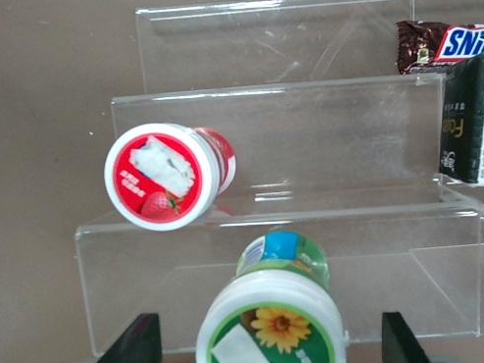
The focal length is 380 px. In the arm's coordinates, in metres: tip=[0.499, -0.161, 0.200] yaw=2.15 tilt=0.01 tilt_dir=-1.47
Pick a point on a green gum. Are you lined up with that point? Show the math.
Green gum: at (272, 349)
Spot straight below the gripper: (272, 316)
Offset right in the image ≈ 0.002 m
Offset up in the image ≈ -0.001 m
Image right, in the arm's axes = (cos(yaw), sin(yaw)) = (cos(2.15), sin(2.15)) = (-0.547, 0.837)
Image up, in the arm's axes = (-sin(yaw), cos(yaw)) = (-0.837, -0.547)
Move = offset right · image right + offset up · image up = 0.002 · (-0.547, 0.837) + (-0.001) · (-0.837, -0.547) = (0.000, 0.002) m
New position = tip + move = (0.499, -0.161) + (0.000, 0.002) = (0.499, -0.159) m
Length of the move = √(0.000² + 0.002²) = 0.002 m
Lined up (within 0.02 m)? 0.002 < 0.02, so yes
